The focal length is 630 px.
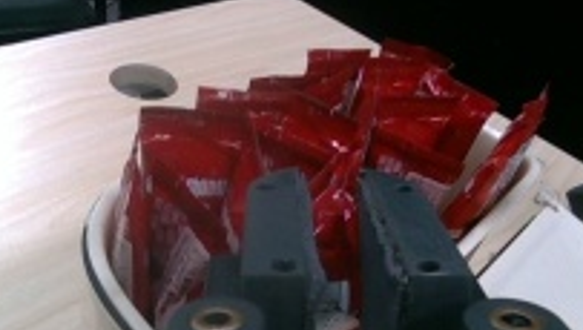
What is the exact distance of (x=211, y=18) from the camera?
0.574 meters

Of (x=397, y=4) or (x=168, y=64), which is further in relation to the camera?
(x=397, y=4)

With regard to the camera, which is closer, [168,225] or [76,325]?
[168,225]

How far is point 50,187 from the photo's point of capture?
13.65 inches

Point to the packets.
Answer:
(305, 156)

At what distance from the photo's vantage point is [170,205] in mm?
139

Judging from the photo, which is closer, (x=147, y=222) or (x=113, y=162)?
(x=147, y=222)

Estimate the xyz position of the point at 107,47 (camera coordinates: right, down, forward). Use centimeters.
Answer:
(-14.4, -9.2, 48.6)

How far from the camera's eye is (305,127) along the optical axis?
167 mm

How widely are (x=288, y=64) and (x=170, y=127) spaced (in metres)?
0.395

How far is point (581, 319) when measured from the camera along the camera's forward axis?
0.644ft

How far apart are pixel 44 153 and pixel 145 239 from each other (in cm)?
26.3

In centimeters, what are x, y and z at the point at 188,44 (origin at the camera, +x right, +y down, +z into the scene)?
(-8.7, -10.1, 52.2)

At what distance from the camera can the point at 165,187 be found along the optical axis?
13.9 centimetres

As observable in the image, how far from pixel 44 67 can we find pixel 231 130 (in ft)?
1.084

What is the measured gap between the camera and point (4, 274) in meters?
0.292

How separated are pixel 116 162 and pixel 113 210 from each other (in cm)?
23.9

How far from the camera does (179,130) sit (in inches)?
6.05
